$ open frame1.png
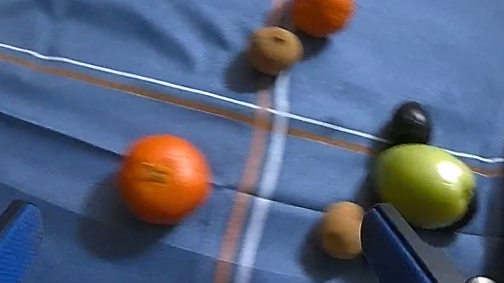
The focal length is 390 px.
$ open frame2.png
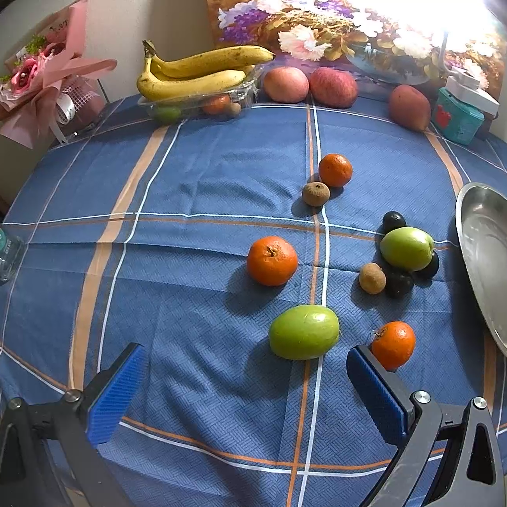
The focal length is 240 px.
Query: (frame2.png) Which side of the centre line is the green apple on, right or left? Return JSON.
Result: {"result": "right"}
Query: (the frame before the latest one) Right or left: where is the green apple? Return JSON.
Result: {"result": "right"}
